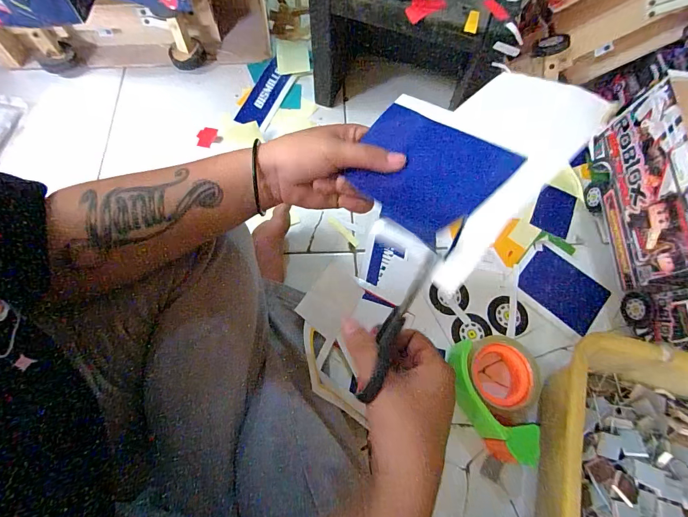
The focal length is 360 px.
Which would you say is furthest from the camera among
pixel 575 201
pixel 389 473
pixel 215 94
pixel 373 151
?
pixel 215 94

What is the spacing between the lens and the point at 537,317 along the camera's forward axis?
0.513m

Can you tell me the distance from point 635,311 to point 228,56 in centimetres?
79.2

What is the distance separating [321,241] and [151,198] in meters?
0.297

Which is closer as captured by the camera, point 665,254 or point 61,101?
point 665,254

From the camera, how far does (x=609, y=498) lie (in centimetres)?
36.2

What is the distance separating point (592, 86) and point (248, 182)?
66.2 centimetres

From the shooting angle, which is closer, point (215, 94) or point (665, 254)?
point (665, 254)

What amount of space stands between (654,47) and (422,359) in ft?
2.178

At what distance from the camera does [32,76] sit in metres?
0.620

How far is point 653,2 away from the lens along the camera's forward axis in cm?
52.4

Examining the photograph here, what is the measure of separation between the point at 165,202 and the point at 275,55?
52.5cm

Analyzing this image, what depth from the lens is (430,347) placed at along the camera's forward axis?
265mm

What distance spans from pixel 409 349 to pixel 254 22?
0.723 m

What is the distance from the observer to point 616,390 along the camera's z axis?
1.379ft

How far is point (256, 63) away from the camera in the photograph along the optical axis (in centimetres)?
66.8

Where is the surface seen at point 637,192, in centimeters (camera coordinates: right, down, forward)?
(39.3, -8.8, 47.5)

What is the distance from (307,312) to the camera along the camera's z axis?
464 mm

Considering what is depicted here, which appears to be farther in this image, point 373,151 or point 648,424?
point 648,424

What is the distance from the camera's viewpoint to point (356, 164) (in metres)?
0.267

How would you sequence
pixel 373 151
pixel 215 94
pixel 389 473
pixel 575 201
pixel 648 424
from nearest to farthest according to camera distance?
pixel 389 473, pixel 373 151, pixel 648 424, pixel 575 201, pixel 215 94

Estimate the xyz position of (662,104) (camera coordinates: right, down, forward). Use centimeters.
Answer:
(40.2, -19.4, 44.8)

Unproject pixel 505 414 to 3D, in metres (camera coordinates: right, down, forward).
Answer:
(0.189, 0.182, 0.415)
